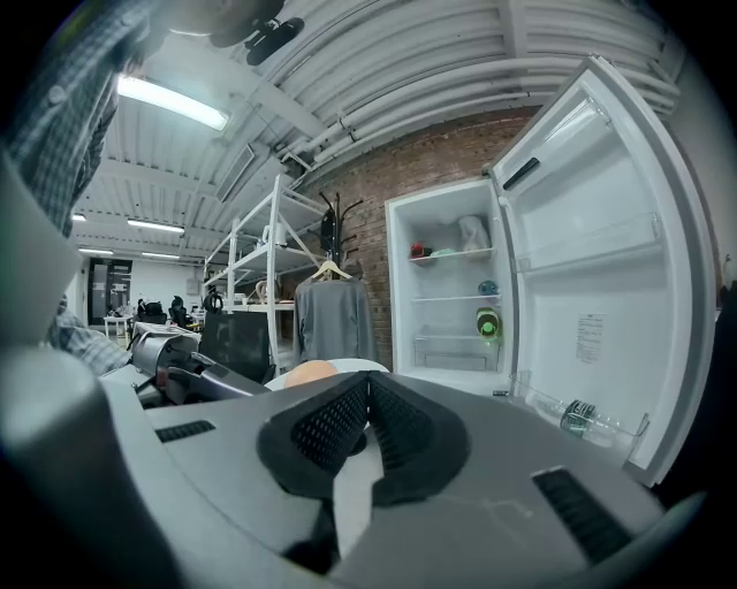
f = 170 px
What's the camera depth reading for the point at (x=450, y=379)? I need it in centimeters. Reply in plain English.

Looks like 60.2 centimetres.

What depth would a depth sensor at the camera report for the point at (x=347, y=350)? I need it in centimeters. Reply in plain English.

92.6 centimetres from the camera.

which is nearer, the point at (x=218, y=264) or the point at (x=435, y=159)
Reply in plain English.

The point at (x=435, y=159) is closest.

